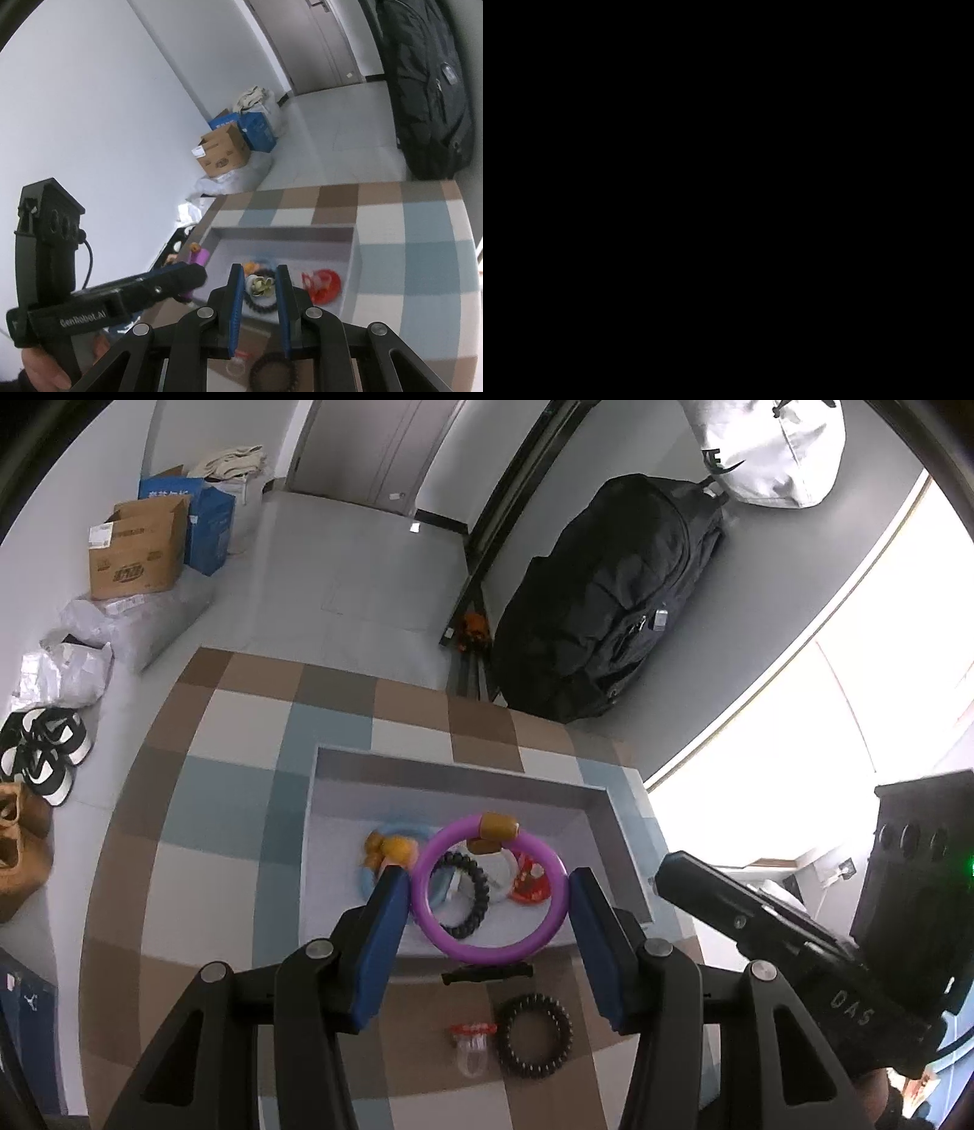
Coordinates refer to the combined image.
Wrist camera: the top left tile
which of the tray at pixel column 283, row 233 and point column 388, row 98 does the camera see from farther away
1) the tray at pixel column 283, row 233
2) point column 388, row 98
2
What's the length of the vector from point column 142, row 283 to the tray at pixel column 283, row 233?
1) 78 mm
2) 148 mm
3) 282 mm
2
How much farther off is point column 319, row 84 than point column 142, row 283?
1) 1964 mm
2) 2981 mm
1
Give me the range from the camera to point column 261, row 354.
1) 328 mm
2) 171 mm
2
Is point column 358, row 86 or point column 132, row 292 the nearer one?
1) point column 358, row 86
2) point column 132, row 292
2
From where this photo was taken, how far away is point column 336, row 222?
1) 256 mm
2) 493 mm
1
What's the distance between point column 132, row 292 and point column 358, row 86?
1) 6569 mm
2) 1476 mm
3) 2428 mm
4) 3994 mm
3
